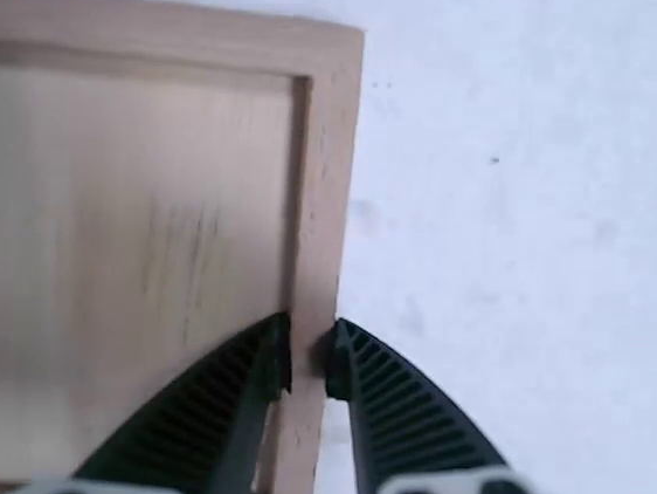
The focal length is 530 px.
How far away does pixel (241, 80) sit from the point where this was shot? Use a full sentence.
The depth at pixel (241, 80) is 110 millimetres.
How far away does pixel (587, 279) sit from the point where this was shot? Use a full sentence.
The depth at pixel (587, 279) is 147 millimetres.
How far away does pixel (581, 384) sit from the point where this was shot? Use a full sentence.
The depth at pixel (581, 384) is 156 millimetres.
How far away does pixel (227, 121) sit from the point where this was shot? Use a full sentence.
The depth at pixel (227, 121) is 112 millimetres.
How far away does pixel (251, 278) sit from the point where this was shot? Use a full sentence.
The depth at pixel (251, 278) is 124 millimetres.
